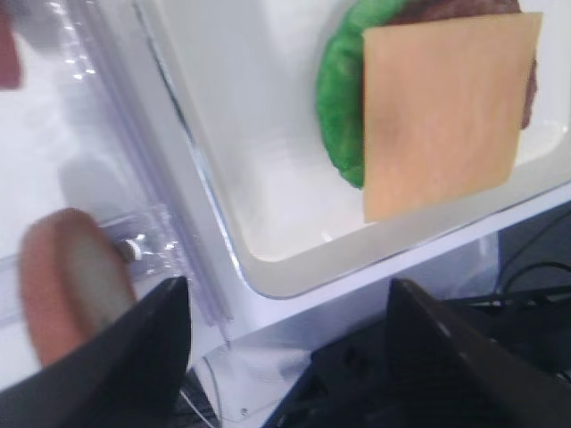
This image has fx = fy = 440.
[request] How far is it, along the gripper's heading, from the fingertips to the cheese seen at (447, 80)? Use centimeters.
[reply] 9.1 centimeters
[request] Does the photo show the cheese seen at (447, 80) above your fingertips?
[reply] yes
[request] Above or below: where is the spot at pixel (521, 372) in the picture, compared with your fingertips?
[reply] below
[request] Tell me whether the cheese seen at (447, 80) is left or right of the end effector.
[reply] right
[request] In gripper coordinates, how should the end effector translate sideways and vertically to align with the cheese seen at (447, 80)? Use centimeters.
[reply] 6.9 centimeters to the right, then 4.7 centimeters up
